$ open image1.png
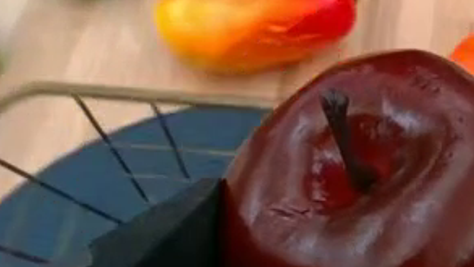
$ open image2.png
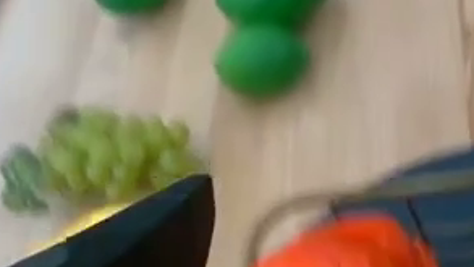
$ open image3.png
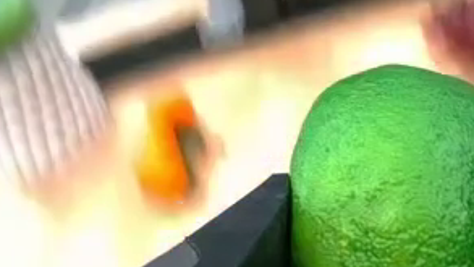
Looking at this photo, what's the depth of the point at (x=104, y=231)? Roughly 48.7 cm.
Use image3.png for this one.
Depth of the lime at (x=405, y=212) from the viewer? It's 7.9 cm away.
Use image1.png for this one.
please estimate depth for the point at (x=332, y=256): The point at (x=332, y=256) sits about 8.1 cm away.
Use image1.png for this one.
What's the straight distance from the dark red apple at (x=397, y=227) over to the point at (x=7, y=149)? Straight line: 31.0 cm.
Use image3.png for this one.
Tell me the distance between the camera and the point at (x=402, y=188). I'd say 8.0 cm.
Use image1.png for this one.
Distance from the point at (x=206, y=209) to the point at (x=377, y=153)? Straight line: 3.2 cm.
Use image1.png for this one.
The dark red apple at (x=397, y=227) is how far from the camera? The depth is 7.8 cm.
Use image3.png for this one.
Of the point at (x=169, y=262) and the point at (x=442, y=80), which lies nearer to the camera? Should be the point at (x=169, y=262).
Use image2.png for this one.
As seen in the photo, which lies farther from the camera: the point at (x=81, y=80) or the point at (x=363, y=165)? The point at (x=81, y=80) is further.
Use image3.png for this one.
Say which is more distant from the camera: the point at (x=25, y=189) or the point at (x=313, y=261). the point at (x=25, y=189)
